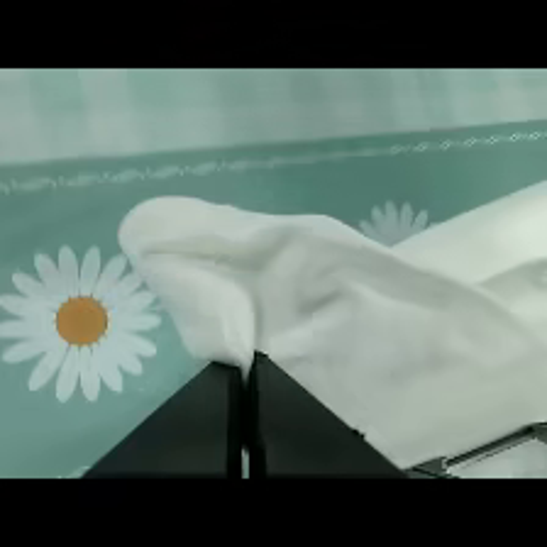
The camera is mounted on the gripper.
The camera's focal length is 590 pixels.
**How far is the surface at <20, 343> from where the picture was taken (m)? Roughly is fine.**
0.42 m

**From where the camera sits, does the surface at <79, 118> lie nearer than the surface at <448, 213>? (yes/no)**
yes

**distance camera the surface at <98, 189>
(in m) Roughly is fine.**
0.47 m

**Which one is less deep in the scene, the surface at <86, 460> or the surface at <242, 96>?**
the surface at <86, 460>

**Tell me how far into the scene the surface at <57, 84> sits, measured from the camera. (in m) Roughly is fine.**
0.47 m

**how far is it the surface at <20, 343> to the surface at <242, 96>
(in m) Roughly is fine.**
0.29 m

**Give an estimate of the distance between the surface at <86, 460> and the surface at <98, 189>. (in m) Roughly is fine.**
0.21 m

